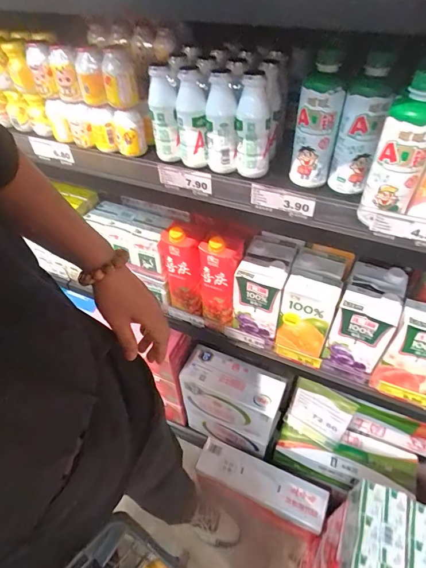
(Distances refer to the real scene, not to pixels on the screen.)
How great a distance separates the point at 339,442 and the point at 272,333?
0.434 meters

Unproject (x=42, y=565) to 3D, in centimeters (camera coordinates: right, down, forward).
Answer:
(-17.1, 28.3, 35.5)

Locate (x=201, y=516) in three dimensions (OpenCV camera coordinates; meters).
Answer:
(-0.034, 0.669, 1.013)

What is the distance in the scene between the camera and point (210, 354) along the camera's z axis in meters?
0.968

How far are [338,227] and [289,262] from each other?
0.620 ft

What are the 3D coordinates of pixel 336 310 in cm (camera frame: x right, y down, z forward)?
(21.5, 4.5, 61.3)

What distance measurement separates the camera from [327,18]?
1.031 feet

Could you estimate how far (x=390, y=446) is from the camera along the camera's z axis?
0.928 meters

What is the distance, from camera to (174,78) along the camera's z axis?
0.517 m

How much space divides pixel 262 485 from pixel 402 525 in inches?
15.87

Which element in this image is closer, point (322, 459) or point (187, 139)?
point (187, 139)

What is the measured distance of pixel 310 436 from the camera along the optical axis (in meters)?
0.945

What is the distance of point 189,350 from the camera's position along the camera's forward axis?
3.253ft

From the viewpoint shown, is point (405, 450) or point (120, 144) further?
point (405, 450)

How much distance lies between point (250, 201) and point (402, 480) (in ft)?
2.638

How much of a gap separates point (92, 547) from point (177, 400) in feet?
1.906

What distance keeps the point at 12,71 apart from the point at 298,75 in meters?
0.484

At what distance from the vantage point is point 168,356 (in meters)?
0.912

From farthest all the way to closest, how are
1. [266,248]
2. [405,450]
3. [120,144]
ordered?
[405,450], [266,248], [120,144]

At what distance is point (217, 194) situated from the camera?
1.751 ft

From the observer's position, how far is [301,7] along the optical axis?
12.99 inches

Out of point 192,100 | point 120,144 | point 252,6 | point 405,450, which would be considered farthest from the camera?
point 405,450

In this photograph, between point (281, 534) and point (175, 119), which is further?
point (281, 534)
